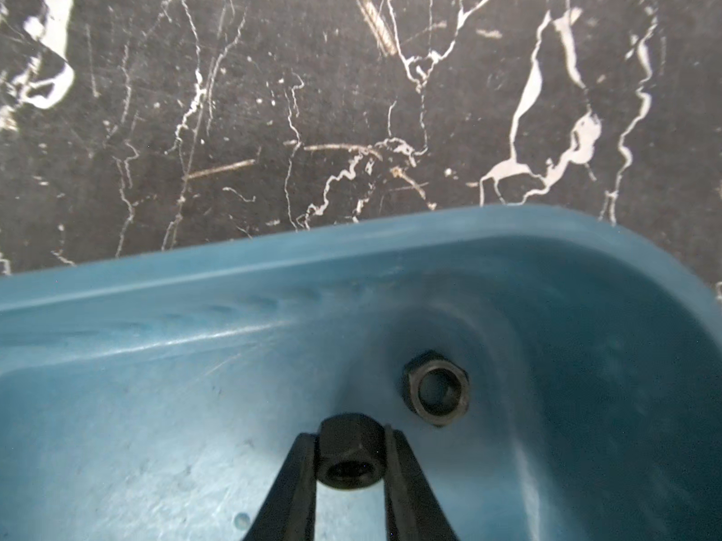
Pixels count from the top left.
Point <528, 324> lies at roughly 10.1 cm from the camera.
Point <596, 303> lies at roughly 7.2 cm from the camera.
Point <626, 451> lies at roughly 8.1 cm from the camera.
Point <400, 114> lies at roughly 12.5 cm from the camera.
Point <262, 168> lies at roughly 12.0 cm from the camera.
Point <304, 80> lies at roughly 12.4 cm from the camera.
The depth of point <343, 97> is 12.4 cm.
